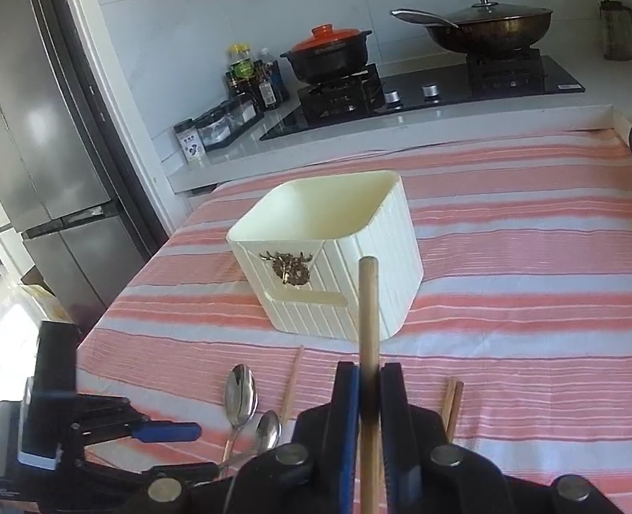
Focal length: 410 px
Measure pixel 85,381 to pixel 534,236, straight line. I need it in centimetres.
62.6 cm.
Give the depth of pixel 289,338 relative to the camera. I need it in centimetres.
44.6 cm.
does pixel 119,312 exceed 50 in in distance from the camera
No.
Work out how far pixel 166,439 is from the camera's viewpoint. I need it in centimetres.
30.2 cm.
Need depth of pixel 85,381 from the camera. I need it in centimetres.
50.4 cm.
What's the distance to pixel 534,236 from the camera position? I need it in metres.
0.432 m.
